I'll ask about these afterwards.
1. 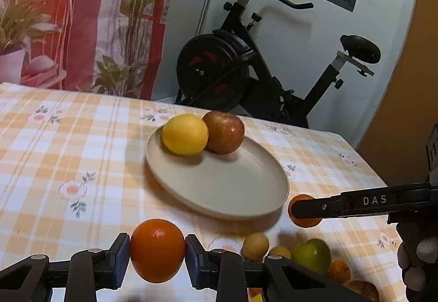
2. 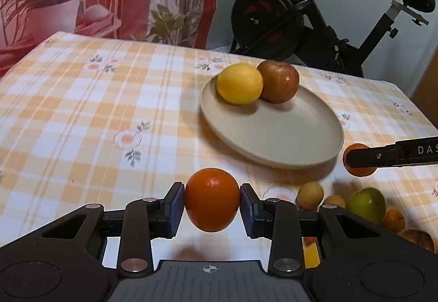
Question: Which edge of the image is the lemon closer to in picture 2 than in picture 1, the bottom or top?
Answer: Top.

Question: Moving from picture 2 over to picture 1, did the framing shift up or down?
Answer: Up.

